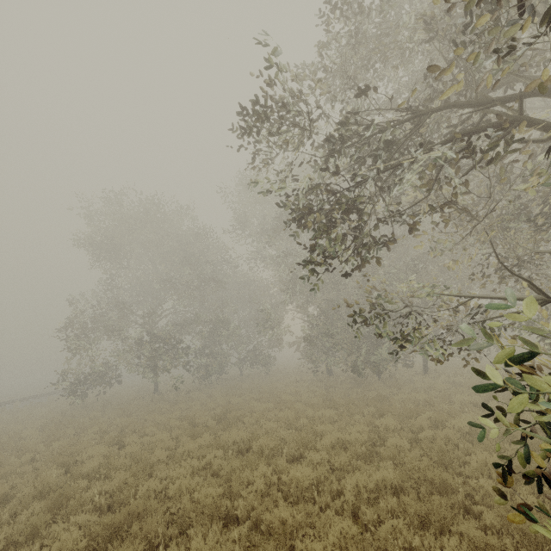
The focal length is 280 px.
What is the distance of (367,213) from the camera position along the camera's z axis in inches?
206

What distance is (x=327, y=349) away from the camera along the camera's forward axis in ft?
60.7

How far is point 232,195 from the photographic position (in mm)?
24203

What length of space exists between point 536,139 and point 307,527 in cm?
742

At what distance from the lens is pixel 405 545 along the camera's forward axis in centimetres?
412

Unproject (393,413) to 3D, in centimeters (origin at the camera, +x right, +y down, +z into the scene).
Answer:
(470, 552, 1101)

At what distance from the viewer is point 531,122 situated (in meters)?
4.03

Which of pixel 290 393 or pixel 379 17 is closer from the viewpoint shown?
pixel 379 17

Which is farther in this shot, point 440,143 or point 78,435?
point 78,435

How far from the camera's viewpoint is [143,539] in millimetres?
4762

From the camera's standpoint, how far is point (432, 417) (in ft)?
30.0

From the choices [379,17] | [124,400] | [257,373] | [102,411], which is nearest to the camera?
[379,17]

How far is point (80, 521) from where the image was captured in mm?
5672

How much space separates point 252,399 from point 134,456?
338 inches

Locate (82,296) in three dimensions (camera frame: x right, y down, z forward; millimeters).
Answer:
(-16958, 1851, 24172)

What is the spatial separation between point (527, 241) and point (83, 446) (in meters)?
15.4

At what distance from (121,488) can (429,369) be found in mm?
18118

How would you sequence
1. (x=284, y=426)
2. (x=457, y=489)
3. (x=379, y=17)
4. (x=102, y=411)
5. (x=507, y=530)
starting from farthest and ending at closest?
(x=102, y=411) > (x=284, y=426) > (x=379, y=17) > (x=457, y=489) > (x=507, y=530)

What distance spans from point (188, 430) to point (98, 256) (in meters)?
15.9

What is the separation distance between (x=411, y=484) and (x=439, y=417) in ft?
13.4

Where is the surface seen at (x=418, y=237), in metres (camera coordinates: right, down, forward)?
(2.95, -0.79, 5.66)

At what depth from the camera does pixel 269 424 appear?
1053 cm

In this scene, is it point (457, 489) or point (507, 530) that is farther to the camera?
point (457, 489)
